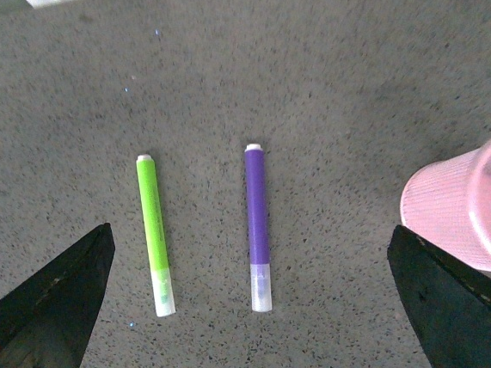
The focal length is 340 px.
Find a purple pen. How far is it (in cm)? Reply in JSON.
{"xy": [260, 281], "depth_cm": 26.7}
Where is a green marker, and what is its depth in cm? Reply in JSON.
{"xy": [165, 307], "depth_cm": 27.0}
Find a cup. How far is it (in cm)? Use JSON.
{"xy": [445, 198], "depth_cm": 20.8}
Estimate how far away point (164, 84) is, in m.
0.315
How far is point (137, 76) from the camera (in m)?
0.320
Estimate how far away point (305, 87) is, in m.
0.301
